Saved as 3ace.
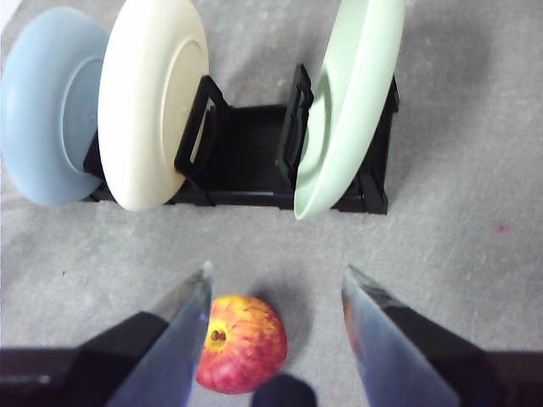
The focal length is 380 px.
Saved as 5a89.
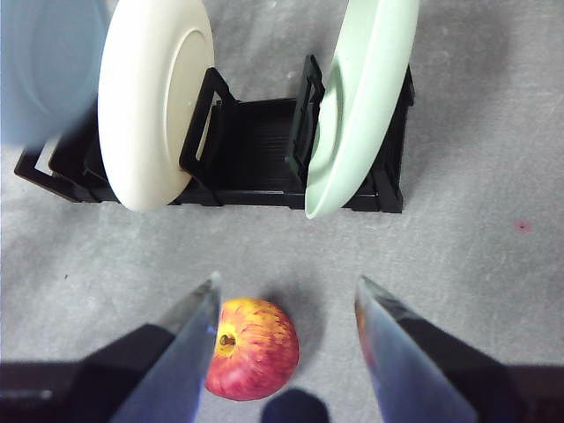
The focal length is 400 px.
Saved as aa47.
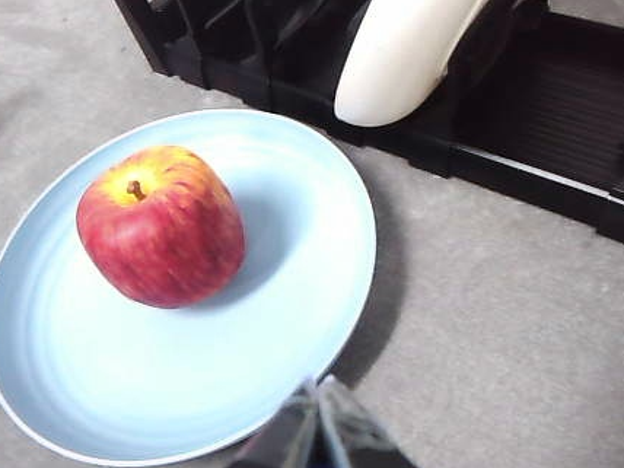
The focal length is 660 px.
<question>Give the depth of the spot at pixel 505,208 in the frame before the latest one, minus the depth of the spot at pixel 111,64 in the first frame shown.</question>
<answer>0.049 metres</answer>
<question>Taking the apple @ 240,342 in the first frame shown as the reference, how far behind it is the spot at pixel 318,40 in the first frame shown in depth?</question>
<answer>0.174 metres</answer>
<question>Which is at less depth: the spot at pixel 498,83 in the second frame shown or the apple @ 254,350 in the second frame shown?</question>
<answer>The apple @ 254,350 in the second frame shown</answer>
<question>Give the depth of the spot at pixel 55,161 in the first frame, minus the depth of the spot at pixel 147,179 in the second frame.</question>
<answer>0.057 metres</answer>
